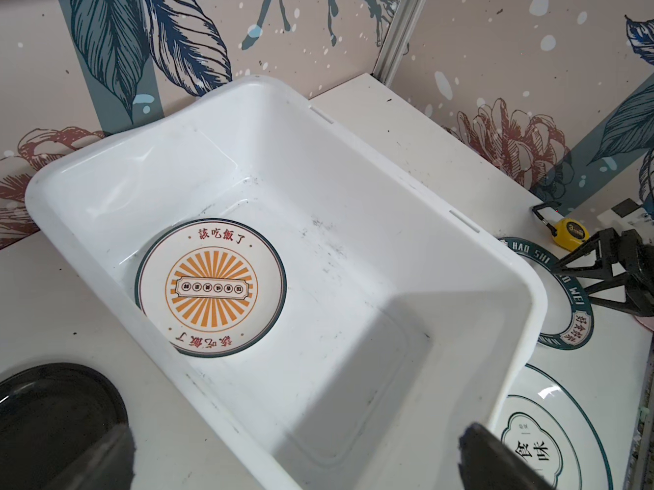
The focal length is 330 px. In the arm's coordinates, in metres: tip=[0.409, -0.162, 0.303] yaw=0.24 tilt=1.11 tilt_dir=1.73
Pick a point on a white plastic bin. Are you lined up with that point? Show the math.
White plastic bin: pixel (392, 353)
Going straight down, the gripper lands at: (255, 479)
Gap right in the picture: about 0.176 m
Gap up in the picture: about 0.136 m
Picture right, in the arm's axes = (cos(yaw), sin(yaw)) = (cos(0.24), sin(0.24)) = (0.971, 0.238)
Picture up, in the arm's axes = (-sin(yaw), cos(yaw)) = (-0.238, 0.971)
Move = gap right * picture right + gap up * picture up = 0.176 * (0.971, 0.238) + 0.136 * (-0.238, 0.971) = (0.139, 0.174) m
Goal = tip + move = (0.409, -0.162) + (0.139, 0.174) = (0.548, 0.012) m
Length of the move = sqrt(0.139^2 + 0.174^2) = 0.223 m
Lined up (within 0.02 m)? 0.223 >= 0.02, so no
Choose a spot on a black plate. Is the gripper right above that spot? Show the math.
Black plate: pixel (41, 417)
Going straight down, the gripper lands at: (255, 479)
Gap right in the picture: about -0.197 m
Gap up in the picture: about 0.053 m
Picture right, in the arm's axes = (cos(yaw), sin(yaw)) = (cos(0.24), sin(0.24)) = (0.971, 0.238)
Picture up, in the arm's axes = (-sin(yaw), cos(yaw)) = (-0.238, 0.971)
Move = gap right * picture right + gap up * picture up = -0.197 * (0.971, 0.238) + 0.053 * (-0.238, 0.971) = (-0.204, 0.005) m
Goal = tip + move = (0.409, -0.162) + (-0.204, 0.005) = (0.205, -0.157) m
Length of the move = sqrt((-0.204)^2 + 0.005^2) = 0.204 m
Lined up (within 0.02 m)? 0.204 >= 0.02, so no
